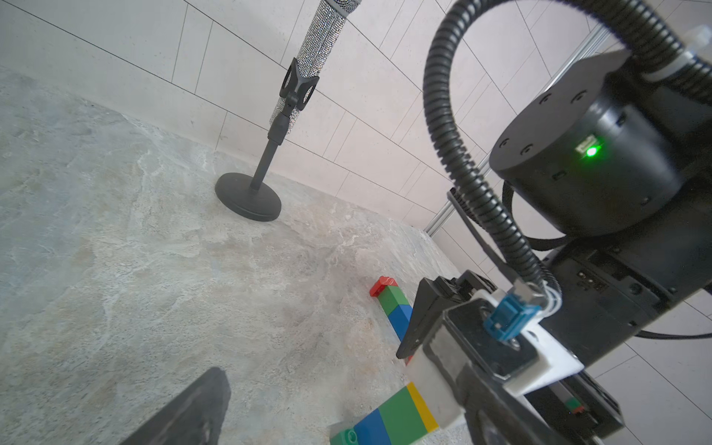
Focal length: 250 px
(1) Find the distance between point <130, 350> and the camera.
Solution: Maybe 19.7 centimetres.
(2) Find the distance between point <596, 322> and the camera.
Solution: Maybe 14.5 centimetres.
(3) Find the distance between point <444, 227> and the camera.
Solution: Maybe 91.5 centimetres.
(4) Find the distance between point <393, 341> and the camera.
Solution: Maybe 37.5 centimetres.
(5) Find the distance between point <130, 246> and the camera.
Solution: Maybe 26.2 centimetres.
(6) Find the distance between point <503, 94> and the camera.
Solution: Maybe 70.1 centimetres.
